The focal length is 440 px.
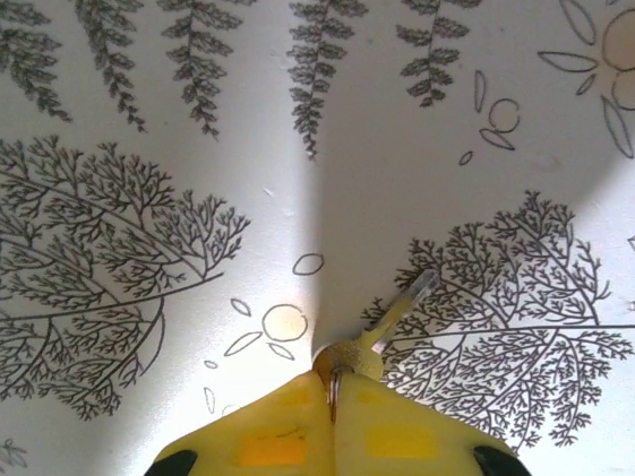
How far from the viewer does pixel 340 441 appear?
0.066m

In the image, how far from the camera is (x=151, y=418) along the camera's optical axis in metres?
0.097

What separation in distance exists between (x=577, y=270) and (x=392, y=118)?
49 mm

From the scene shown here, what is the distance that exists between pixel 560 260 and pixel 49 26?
0.334ft

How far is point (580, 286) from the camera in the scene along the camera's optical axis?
0.089 m

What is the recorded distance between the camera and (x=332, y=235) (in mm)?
85

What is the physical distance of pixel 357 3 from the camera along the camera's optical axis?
0.237ft

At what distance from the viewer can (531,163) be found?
8.1 cm

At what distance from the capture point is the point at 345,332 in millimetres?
91

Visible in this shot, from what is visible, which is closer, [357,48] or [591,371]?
[357,48]

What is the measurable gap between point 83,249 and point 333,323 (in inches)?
2.00

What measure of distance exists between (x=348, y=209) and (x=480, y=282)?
0.031m

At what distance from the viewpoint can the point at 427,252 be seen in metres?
0.086

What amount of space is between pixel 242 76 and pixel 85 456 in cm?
9.0

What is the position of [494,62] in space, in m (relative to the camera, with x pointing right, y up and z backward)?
(0.031, 0.030, -0.075)

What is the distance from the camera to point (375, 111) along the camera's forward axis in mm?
78

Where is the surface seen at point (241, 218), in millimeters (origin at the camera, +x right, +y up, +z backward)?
(-14, 4, -83)

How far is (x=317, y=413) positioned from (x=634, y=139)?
0.250 ft

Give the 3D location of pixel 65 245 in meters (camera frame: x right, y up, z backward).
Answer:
(-0.048, -0.002, -0.084)

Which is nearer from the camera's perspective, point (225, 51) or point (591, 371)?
point (225, 51)
